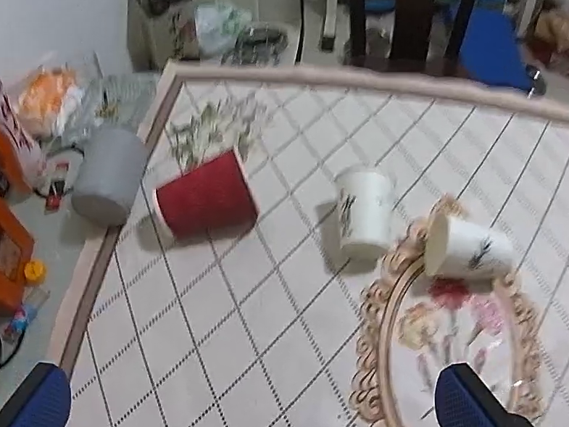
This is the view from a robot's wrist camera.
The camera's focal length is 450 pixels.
the red cup at (212, 197) measured length - 112 mm
the red cup at (212, 197) physical width - 73 mm
the white paper cup at (462, 249) depth - 434 mm
